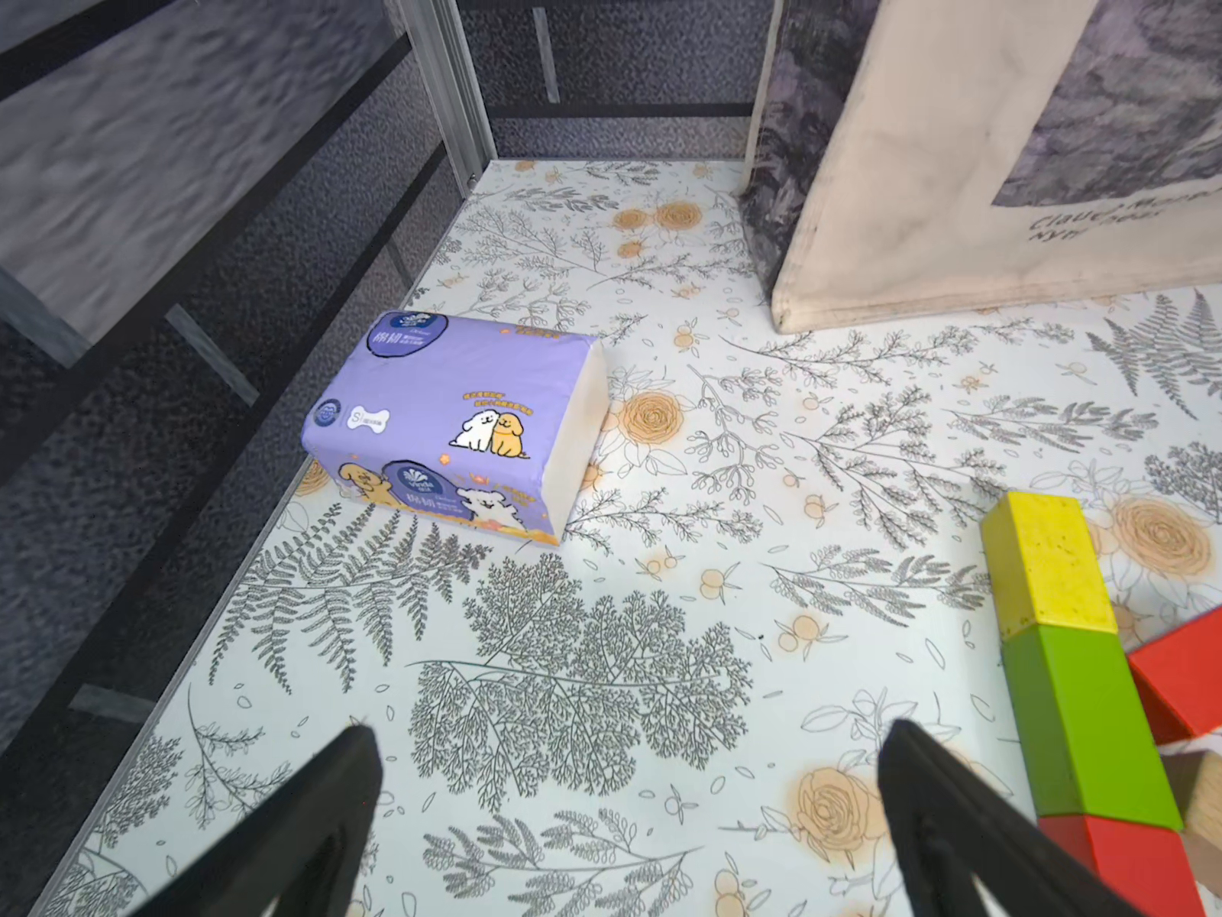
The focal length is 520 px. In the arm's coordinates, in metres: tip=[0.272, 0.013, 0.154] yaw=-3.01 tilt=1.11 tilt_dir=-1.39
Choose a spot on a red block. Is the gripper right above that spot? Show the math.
Red block: pixel (1212, 670)
Where the gripper would land: (652, 809)
Error right in the image ≈ 0.212 m
Error up in the image ≈ 0.038 m
Image right, in the arm's axes = (cos(yaw), sin(yaw)) = (cos(-3.01), sin(-3.01)) = (-0.991, -0.131)
Image up, in the arm's axes = (-sin(yaw), cos(yaw)) = (0.131, -0.991)
Move = error right * image right + error up * image up = 0.212 * (-0.991, -0.131) + 0.038 * (0.131, -0.991) = (-0.205, -0.065) m
New position = tip + move = (0.272, 0.013) + (-0.205, -0.065) = (0.067, -0.052) m
Length of the move = sqrt((-0.205)^2 + (-0.065)^2) = 0.215 m
Lined up (within 0.02 m)? 0.215 >= 0.02, so no
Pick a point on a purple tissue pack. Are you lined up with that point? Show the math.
Purple tissue pack: pixel (454, 425)
Where the gripper would land: (652, 809)
Error right in the image ≈ -0.087 m
Error up in the image ≈ 0.142 m
Image right, in the arm's axes = (cos(yaw), sin(yaw)) = (cos(-3.01), sin(-3.01)) = (-0.991, -0.131)
Image up, in the arm's axes = (-sin(yaw), cos(yaw)) = (0.131, -0.991)
Move = error right * image right + error up * image up = -0.087 * (-0.991, -0.131) + 0.142 * (0.131, -0.991) = (0.105, -0.129) m
New position = tip + move = (0.272, 0.013) + (0.105, -0.129) = (0.377, -0.116) m
Length of the move = sqrt(0.105^2 + (-0.129)^2) = 0.166 m
Lined up (within 0.02 m)? 0.166 >= 0.02, so no
